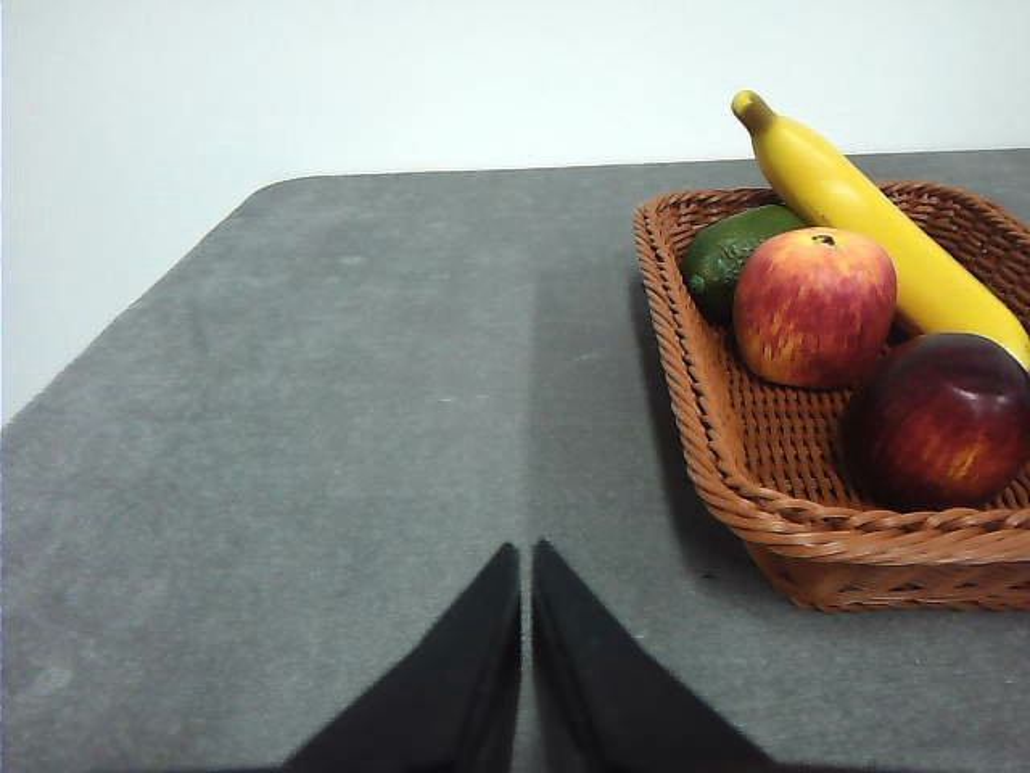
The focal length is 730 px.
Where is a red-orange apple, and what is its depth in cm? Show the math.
Pixel: (816, 289)
Endpoints: (807, 385), (821, 228)
Apparent span = sqrt((821 - 807)^2 + (385 - 228)^2) = 158 px
Actual span: about 7.1 cm
Depth = focal length * actual span / apparent span = 730 * 7.1 / 158 = 32.8 cm
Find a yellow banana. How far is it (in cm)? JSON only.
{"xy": [807, 169], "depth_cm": 38.5}
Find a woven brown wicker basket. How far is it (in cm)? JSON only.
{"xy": [760, 442], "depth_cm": 31.4}
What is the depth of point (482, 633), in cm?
9.1
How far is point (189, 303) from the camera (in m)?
0.48
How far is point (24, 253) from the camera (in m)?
0.77
